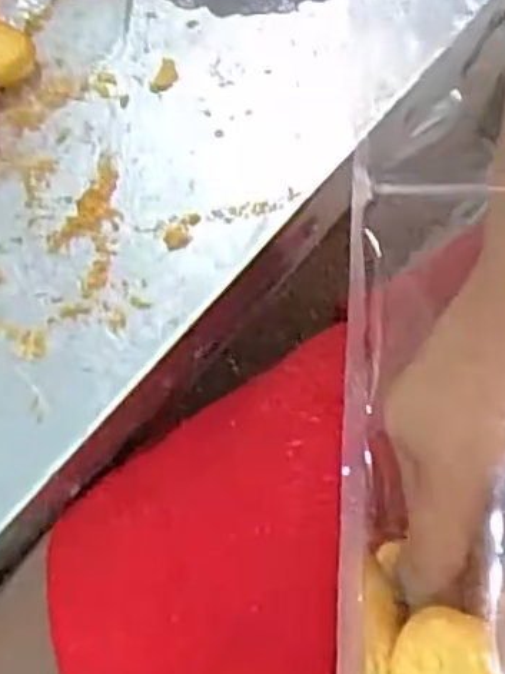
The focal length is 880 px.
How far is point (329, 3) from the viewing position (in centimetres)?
43.5

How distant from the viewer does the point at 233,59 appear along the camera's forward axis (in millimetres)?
429

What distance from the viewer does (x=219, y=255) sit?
40.8 centimetres

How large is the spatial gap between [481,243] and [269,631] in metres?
0.185

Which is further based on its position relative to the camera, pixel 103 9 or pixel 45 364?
pixel 103 9

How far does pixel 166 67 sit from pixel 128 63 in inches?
0.79

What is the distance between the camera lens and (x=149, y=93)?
0.432m

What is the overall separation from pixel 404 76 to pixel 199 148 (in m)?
0.107

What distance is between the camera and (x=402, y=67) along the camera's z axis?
1.380ft

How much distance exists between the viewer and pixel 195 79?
432 millimetres

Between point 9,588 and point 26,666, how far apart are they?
0.034 m

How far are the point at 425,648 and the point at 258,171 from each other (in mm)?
221

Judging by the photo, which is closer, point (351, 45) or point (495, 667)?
point (495, 667)

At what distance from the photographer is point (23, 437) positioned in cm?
39.6

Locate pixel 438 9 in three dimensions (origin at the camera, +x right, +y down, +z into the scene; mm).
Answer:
(94, -167, 429)

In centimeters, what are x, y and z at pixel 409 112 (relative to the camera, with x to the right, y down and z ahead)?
(7.6, -10.9, 41.5)

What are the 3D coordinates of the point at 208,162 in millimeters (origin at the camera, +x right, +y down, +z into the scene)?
(-21, -83, 419)

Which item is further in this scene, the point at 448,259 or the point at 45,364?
the point at 45,364

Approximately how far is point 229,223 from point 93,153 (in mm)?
76

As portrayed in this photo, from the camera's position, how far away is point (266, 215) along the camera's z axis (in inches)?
16.15

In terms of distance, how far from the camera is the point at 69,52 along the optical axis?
1.448 feet

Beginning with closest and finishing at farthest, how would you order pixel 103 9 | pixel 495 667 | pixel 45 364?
pixel 495 667, pixel 45 364, pixel 103 9

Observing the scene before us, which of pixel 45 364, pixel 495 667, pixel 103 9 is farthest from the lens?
pixel 103 9
